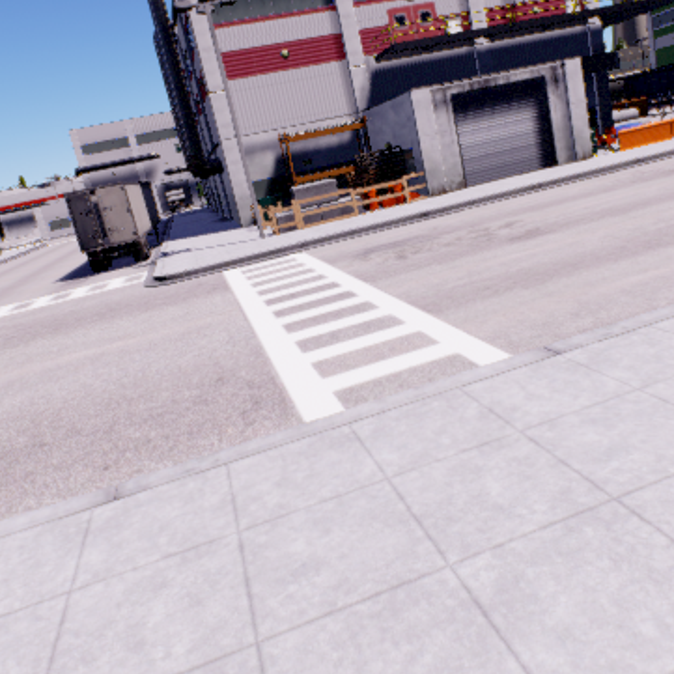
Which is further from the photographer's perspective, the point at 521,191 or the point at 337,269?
the point at 521,191

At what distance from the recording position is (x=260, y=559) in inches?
183

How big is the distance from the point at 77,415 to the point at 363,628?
714cm

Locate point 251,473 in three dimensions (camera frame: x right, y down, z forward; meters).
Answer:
(-0.82, 1.28, 5.93)

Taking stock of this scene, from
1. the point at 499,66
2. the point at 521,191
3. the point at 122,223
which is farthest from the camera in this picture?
the point at 499,66

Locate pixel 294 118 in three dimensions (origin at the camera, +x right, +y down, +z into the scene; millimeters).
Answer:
(-2405, -12365, 32529)

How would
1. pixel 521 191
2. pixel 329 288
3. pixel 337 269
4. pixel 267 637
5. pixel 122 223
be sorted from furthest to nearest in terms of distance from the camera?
pixel 122 223, pixel 521 191, pixel 337 269, pixel 329 288, pixel 267 637

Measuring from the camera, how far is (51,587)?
4921mm

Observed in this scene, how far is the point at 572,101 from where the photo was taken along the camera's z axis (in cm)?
2773

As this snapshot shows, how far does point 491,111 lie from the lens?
27.4 metres

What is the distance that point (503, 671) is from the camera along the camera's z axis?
3.29m

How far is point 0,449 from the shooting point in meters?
8.88

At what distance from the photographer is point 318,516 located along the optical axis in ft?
16.4

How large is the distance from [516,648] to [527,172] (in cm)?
2828

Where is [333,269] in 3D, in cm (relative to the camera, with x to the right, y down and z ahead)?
(-9, -194, 1660)

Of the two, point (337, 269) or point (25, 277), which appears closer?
point (337, 269)

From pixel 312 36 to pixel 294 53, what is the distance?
144 centimetres

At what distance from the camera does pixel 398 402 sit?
6.64m

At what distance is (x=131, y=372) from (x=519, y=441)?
7926 millimetres

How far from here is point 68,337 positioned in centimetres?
1564

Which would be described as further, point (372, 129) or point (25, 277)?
point (25, 277)

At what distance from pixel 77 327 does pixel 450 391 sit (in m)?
13.0

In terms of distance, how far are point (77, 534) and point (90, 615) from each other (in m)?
1.25
